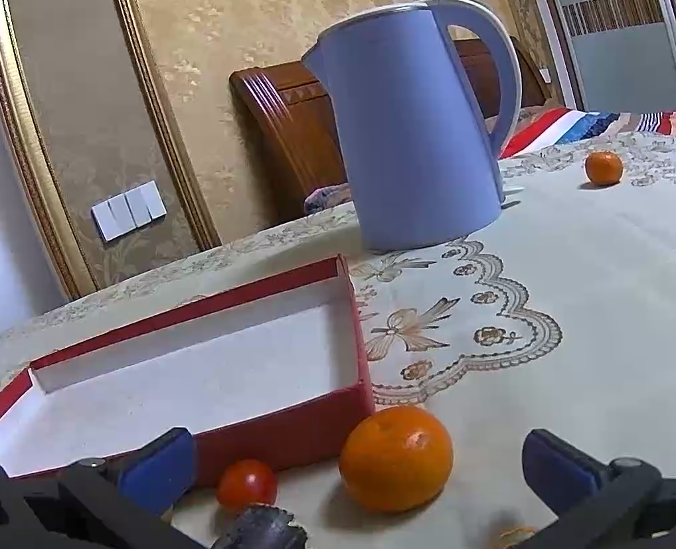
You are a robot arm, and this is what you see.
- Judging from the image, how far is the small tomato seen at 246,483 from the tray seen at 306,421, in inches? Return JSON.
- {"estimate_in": 1.5}
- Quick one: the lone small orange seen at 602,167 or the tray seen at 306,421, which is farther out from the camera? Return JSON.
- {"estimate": "lone small orange"}
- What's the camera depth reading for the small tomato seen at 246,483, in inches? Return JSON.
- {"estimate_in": 7.4}
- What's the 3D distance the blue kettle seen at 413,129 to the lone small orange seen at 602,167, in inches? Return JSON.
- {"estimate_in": 8.3}
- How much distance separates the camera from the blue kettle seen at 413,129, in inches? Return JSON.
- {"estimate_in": 17.2}
